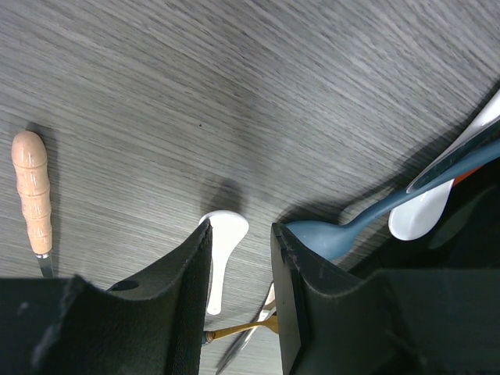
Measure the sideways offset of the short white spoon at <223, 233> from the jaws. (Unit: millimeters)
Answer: left: 11 millimeters
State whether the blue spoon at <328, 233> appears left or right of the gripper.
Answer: right
